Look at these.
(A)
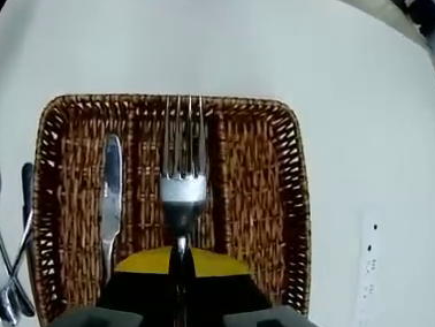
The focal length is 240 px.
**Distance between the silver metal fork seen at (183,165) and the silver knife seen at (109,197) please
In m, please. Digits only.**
0.120

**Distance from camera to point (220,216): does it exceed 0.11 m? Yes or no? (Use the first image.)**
Yes

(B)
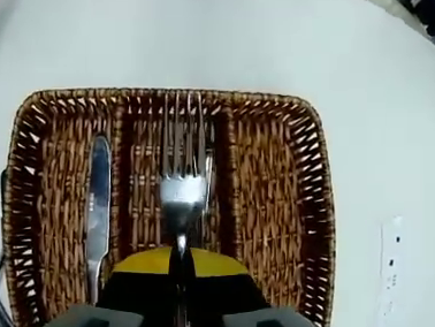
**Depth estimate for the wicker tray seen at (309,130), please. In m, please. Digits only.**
0.212

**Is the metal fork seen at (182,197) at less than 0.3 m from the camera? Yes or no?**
Yes

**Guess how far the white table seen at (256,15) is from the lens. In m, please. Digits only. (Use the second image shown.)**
0.278

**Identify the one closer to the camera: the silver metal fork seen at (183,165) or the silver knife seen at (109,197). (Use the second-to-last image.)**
silver metal fork

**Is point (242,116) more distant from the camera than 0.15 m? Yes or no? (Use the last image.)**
Yes

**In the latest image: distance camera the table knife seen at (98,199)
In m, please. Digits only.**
0.183

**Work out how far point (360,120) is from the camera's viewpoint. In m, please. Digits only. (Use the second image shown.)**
0.279

